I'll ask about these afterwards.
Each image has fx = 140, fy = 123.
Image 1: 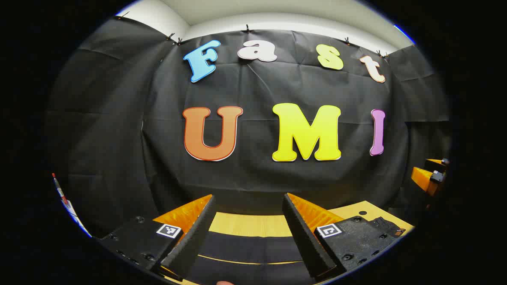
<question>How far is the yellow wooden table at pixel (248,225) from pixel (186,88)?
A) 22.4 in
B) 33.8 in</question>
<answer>B</answer>
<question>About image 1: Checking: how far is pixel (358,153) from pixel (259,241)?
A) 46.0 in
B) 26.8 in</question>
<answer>B</answer>
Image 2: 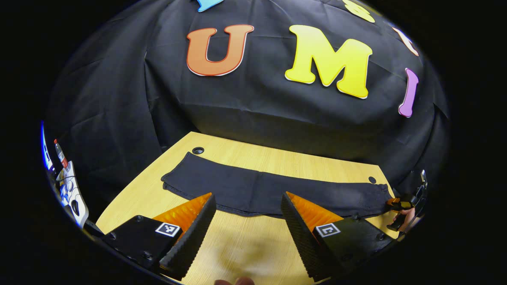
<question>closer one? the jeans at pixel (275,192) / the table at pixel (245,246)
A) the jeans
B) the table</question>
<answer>B</answer>
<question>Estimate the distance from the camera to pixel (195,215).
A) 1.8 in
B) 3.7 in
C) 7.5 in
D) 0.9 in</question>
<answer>B</answer>
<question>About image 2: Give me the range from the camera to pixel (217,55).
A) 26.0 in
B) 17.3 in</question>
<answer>B</answer>
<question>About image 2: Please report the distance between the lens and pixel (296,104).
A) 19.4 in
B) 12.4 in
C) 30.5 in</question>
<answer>A</answer>
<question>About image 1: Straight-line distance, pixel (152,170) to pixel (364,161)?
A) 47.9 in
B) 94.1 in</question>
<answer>A</answer>
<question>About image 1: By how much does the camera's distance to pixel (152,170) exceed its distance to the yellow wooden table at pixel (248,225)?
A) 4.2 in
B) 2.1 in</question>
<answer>A</answer>
